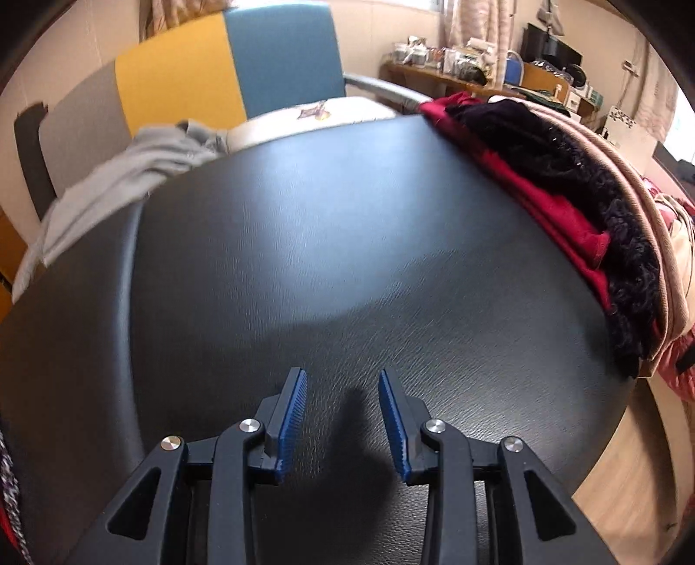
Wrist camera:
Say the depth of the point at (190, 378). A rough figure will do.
16 cm
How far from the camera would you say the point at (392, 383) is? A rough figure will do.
10 cm
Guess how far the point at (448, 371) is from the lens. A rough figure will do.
16 cm
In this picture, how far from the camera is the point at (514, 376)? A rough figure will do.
15 cm
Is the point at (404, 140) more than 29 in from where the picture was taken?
no
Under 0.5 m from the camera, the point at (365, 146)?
yes
